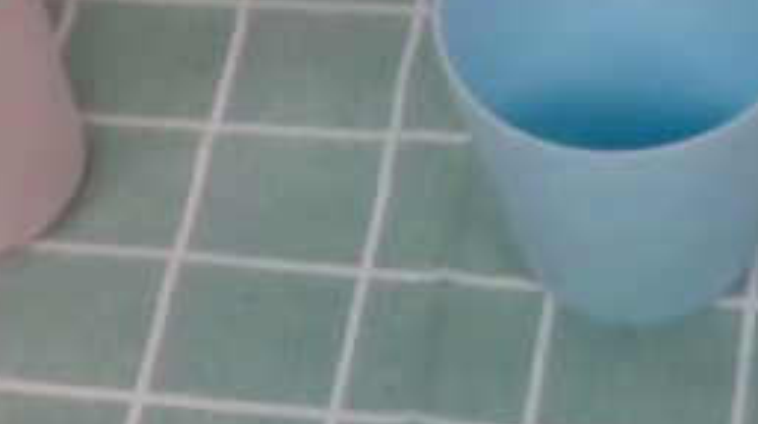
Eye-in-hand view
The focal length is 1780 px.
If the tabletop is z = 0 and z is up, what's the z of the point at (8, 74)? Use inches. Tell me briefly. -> Relative to the tabletop, the height of the point at (8, 74) is 2.4 inches.
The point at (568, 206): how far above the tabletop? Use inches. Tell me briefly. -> The point at (568, 206) is 2.5 inches above the tabletop.
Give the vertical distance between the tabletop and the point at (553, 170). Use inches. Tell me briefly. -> Measured up from the tabletop, the point at (553, 170) is at 3.1 inches.
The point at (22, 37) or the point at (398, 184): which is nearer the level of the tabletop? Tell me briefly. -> Of the point at (22, 37) and the point at (398, 184), the point at (398, 184) is lower.
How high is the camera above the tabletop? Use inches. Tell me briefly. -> The lens's height over the tabletop is 14.8 inches.
